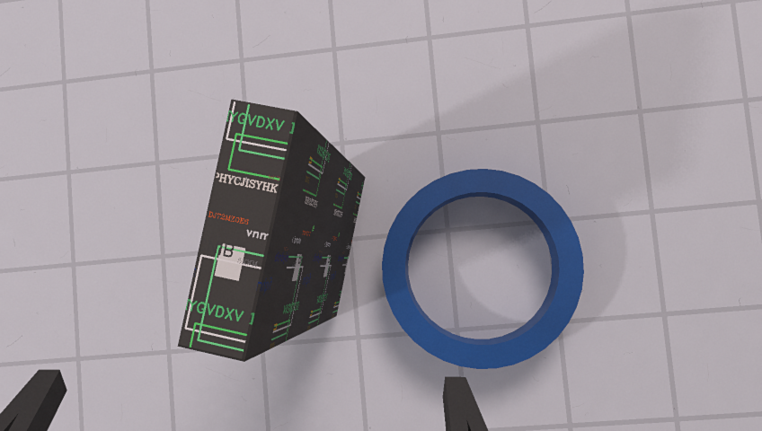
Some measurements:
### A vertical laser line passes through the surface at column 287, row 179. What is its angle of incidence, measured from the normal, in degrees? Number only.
89

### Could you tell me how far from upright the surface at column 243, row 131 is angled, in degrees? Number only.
90

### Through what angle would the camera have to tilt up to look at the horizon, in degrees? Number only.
83

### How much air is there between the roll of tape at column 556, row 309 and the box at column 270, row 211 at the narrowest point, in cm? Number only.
2.0

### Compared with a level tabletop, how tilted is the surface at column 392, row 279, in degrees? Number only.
0

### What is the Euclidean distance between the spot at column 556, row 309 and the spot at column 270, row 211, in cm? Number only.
17.8

